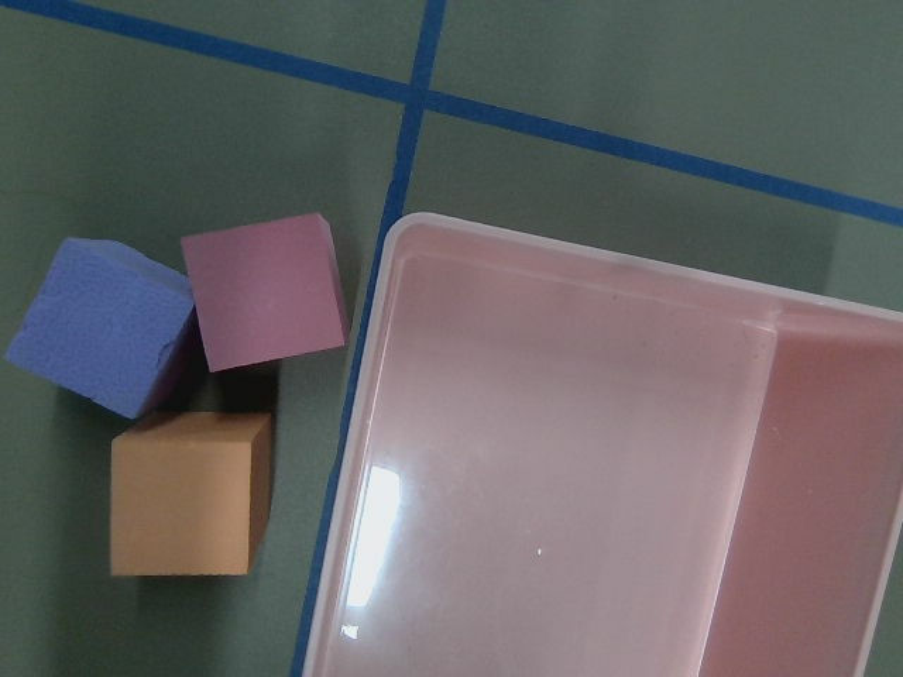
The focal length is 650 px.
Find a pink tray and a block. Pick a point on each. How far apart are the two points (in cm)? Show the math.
Pink tray: at (622, 464), depth ≈ 37.3 cm
Block: at (189, 492), depth ≈ 29.0 cm
Gap in the image plane ≈ 21.5 cm
Depth gap = 37.3 − 29.0 = 8.3 cm
Total distance = √(gap in the image plane² + depth gap²) = √(21.5² + 8.3²) = 23.0 cm
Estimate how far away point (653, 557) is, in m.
0.381
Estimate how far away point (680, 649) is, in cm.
38.8
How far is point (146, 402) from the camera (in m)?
0.288
